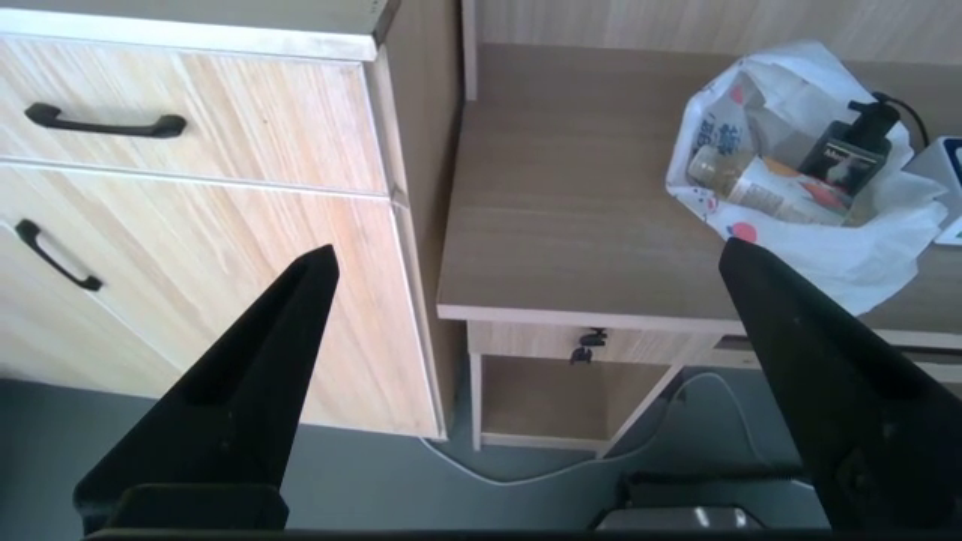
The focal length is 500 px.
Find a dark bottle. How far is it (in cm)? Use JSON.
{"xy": [847, 158], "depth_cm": 51.8}
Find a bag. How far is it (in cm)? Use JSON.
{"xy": [762, 111], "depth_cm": 63.3}
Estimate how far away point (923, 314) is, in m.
0.514
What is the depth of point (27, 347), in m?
0.934
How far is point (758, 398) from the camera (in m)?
1.199
